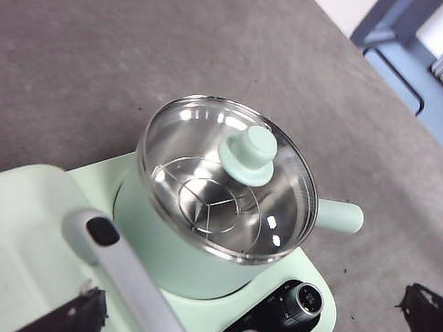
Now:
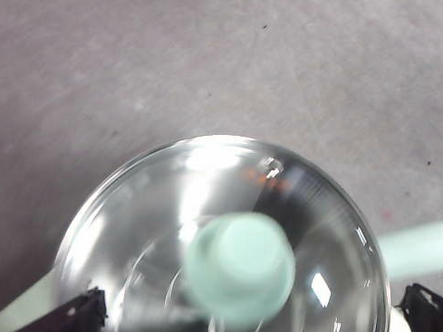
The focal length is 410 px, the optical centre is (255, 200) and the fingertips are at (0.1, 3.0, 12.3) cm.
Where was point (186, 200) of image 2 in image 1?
[209, 138]
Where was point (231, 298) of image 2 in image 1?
[242, 167]
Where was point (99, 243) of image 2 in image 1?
[162, 134]
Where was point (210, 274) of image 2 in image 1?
[234, 153]
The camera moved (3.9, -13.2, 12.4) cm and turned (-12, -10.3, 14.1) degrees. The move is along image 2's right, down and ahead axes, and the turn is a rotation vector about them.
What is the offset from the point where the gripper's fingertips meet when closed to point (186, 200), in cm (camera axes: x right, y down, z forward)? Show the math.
In image 1: (209, 138)
Lens distortion: small
Corrected for the turn = (209, 138) rotated by (12, 10.3, -14.1) degrees = (257, 52)
Parallax in y = 52 − 200 = -148 px
Pixels from centre = 52 − 200 = -148 px
Depth = (focal length × move down − pixels from centre × move ahead) / parallax = (410 × (-13.2) − (-148) × 12.4) / (-148) = (-5412 − (-1835.2)) / (-148) = -3576.8 / (-148) = 24.2 cm
Right of the camera = (x − centre x) × depth / focal length = (186 − 255) × 24.2 / 410 = -4.1 cm
Down from the camera = (y − centre y) × depth / focal length = (200 − 200) × 24.2 / 410 = 0.0 cm
From the fingertips = (right, down, depth) − fingertips = (-4.1, 0.0, 24.2) − (0.1, 3.0, 12.3) = (-4.2, -3.0, 11.9) cm
Is that point where the fingertips would close? no
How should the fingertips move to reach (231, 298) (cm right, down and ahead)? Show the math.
In image 1: (242, 167)
Lens distortion: small
Corrected for the turn = (242, 167) rotated by (12, 10.3, -14.1) degrees = (298, 73)
Parallax in y = 73 − 298 = -225 px
Pixels from centre = 73 − 200 = -127 px
Depth = (focal length × move down − pixels from centre × move ahead) / parallax = (410 × (-13.2) − (-127) × 12.4) / (-225) = (-5412 − (-1574.8)) / (-225) = -3837.2 / (-225) = 17.1 cm
Right of the camera = (x − centre x) × depth / focal length = (231 − 255) × 17.1 / 410 = -1.0 cm
Down from the camera = (y − centre y) × depth / focal length = (298 − 200) × 17.1 / 410 = 4.1 cm
From the fingertips = (right, down, depth) − fingertips = (-1.0, 4.1, 17.1) − (0.1, 3.0, 12.3) = (-1.1, 1.1, 4.8) cm
Is that point where the fingertips would close? no
